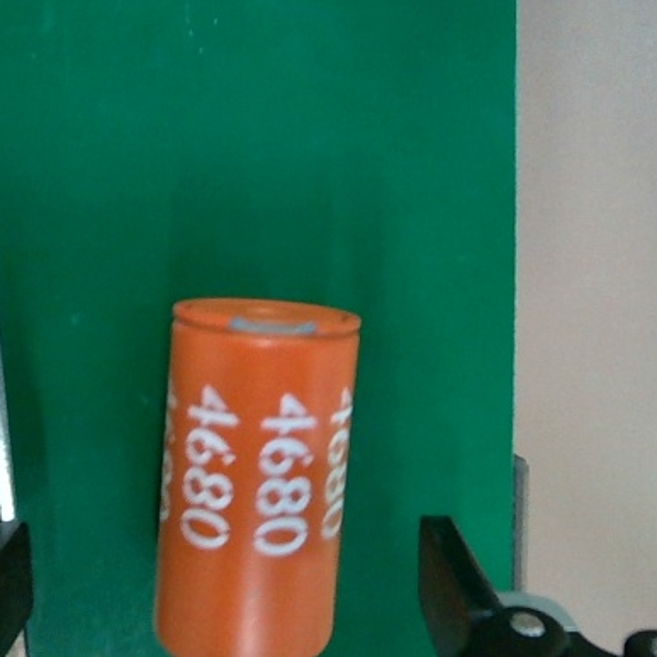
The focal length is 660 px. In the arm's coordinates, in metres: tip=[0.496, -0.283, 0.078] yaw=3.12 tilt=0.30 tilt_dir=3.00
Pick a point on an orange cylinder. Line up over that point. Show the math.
Orange cylinder: at (257, 491)
Going straight down, the gripper lands at: (228, 534)
Gap right in the picture ~ 0.003 m
Gap up in the picture ~ 0.019 m
Picture right, in the arm's axes = (cos(yaw), sin(yaw)) = (cos(3.12), sin(3.12)) = (-1.000, 0.022)
Picture up, in the arm's axes = (-sin(yaw), cos(yaw)) = (-0.022, -1.000)
Move = gap right * picture right + gap up * picture up = 0.003 * (-1.000, 0.022) + 0.019 * (-0.022, -1.000) = (-0.003, -0.019) m
Target = tip + move = (0.496, -0.283) + (-0.003, -0.019) = (0.493, -0.302) m
Distance to move = sqrt((-0.003)**2 + (-0.019)**2) = 0.019 m
Lined up already (within 0.02 m)? 0.019 < 0.02, so yes
